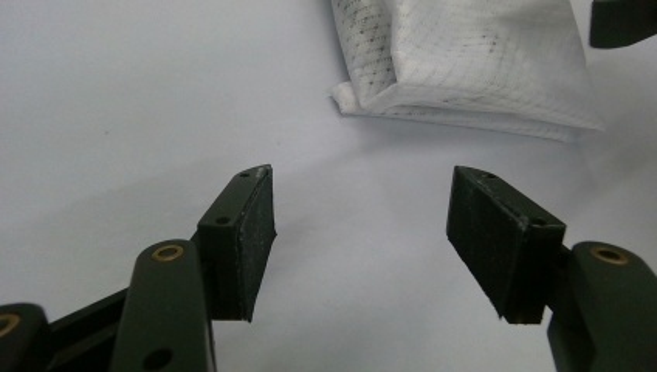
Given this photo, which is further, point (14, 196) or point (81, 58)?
point (81, 58)

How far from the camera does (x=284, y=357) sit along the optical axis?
12.3 centimetres

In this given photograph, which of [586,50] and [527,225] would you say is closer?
[527,225]

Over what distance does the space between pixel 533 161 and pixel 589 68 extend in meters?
0.12

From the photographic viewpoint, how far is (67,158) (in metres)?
0.13

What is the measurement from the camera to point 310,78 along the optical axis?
0.578 feet

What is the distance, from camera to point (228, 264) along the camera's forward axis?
7.2 cm

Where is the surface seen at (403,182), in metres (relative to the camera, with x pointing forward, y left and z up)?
(0.167, -0.037, 0.002)

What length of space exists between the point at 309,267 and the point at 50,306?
8.9 cm

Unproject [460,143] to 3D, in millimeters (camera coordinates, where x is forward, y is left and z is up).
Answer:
(187, -74, 24)

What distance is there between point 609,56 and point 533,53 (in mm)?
152

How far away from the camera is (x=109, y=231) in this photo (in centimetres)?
12.4

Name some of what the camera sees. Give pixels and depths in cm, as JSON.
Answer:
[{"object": "cloth", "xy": [465, 62], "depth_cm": 15.4}]

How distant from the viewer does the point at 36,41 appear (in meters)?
0.14

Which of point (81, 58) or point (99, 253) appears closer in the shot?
point (99, 253)

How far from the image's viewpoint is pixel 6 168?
12.3cm

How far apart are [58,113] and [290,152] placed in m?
0.10

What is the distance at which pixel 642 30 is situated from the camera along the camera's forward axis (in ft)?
0.42
